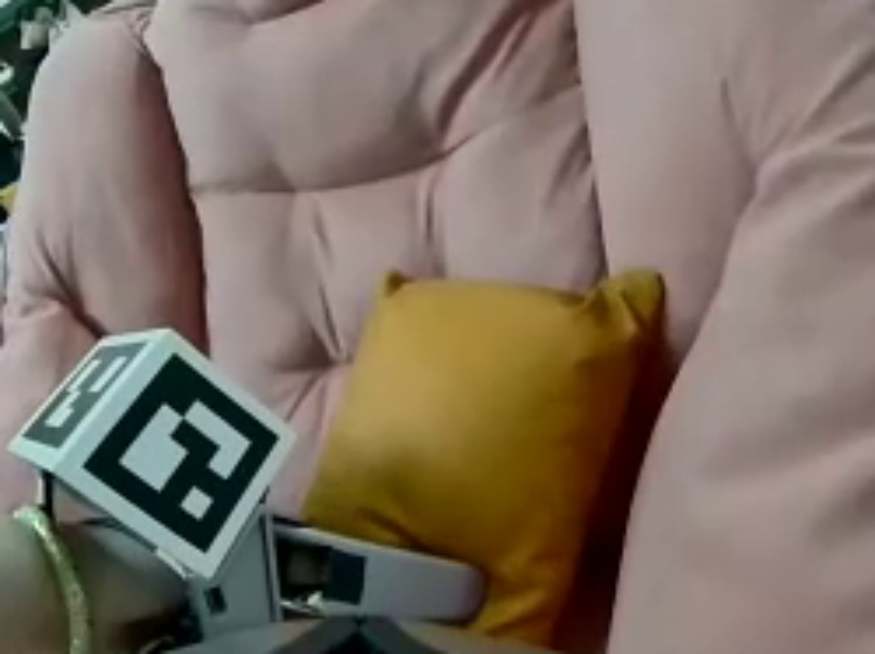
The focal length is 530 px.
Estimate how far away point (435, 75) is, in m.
0.324
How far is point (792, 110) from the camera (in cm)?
15.3
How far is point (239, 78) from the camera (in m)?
0.378
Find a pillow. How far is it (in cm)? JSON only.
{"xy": [481, 403], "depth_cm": 23.8}
